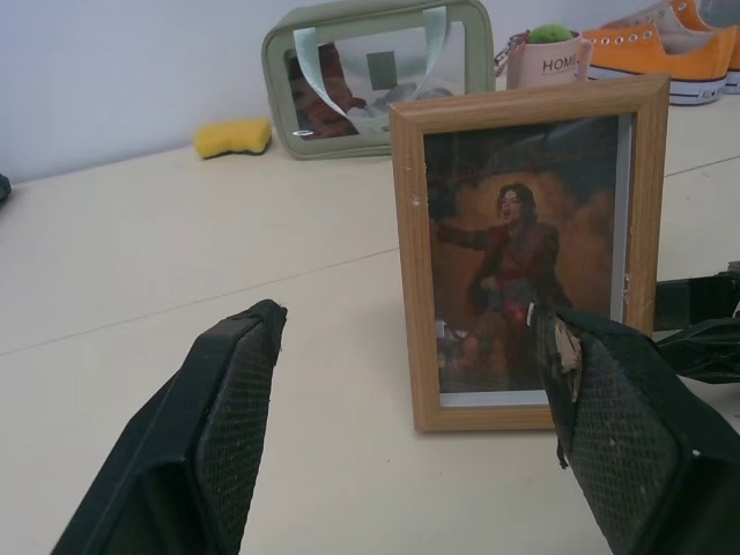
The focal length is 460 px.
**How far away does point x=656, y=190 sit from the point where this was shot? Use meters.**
0.181 meters.

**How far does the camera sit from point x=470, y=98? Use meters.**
0.180 meters.

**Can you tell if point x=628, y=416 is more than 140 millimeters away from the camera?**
No.

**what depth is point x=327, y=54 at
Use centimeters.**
51.3 centimeters.

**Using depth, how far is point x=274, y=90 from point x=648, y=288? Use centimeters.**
47.7 centimeters.

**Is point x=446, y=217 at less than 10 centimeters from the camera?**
No.

